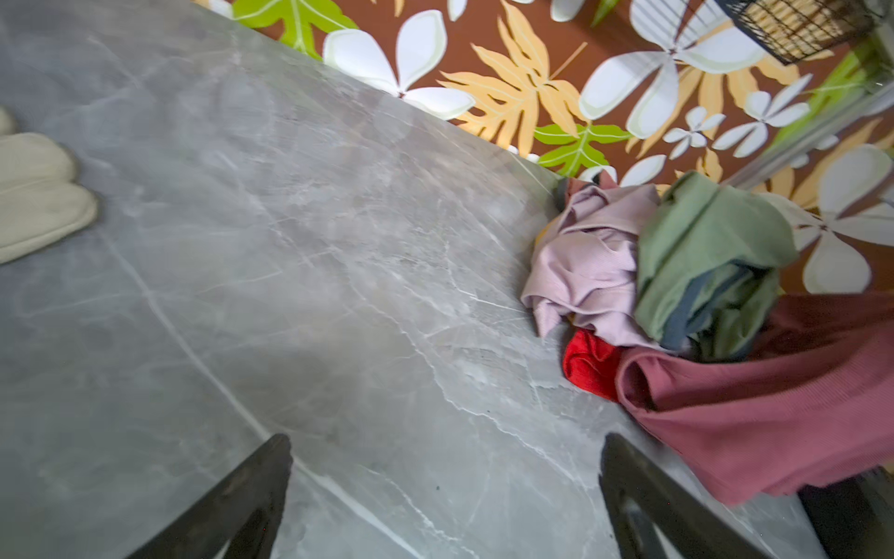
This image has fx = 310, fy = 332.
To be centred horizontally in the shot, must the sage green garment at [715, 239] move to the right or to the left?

left

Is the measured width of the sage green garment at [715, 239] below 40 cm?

yes

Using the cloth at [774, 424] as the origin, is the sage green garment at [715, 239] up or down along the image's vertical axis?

up

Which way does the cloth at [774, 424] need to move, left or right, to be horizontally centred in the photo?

left

